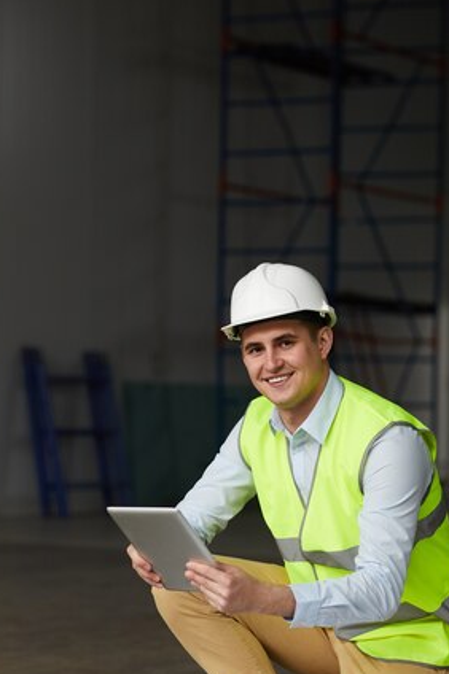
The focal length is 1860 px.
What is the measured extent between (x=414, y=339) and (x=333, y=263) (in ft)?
12.9

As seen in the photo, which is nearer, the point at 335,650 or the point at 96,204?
the point at 335,650

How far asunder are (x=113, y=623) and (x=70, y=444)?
9.22 metres

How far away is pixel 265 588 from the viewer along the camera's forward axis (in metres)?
4.45

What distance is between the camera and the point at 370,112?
23.5 meters

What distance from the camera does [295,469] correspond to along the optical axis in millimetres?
5031

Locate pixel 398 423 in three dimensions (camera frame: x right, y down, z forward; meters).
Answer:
(0.46, 0.23, 4.85)

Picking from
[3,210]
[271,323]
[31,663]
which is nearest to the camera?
[271,323]

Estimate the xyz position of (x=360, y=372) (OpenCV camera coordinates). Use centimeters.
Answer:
(165, 43, 2254)

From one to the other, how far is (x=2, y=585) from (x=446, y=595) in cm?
669

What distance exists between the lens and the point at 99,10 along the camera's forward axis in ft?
62.6

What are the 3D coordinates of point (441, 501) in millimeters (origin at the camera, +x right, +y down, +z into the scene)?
(591, 448, 5047)

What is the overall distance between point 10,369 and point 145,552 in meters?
13.1

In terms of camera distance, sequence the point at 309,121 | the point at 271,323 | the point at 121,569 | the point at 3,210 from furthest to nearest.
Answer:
the point at 309,121 → the point at 3,210 → the point at 121,569 → the point at 271,323

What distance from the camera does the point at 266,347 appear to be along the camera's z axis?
4871 mm

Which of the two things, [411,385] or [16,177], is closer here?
[16,177]

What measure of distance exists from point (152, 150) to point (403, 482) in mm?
15315

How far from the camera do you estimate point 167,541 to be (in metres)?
4.64

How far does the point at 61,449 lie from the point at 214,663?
13.4 m

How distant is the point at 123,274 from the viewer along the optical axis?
63.6 ft

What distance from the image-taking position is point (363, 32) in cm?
2303

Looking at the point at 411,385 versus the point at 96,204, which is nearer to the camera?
the point at 96,204

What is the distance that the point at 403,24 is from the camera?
24.1 m
